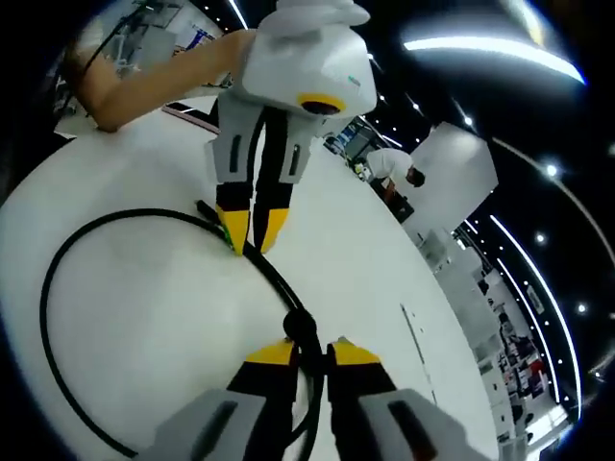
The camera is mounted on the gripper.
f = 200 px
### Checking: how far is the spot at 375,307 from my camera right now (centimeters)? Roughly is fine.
28 cm

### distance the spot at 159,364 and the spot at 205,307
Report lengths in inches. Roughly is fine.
2 in

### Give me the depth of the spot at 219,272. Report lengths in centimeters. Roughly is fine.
15 cm

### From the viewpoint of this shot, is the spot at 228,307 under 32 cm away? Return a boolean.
True

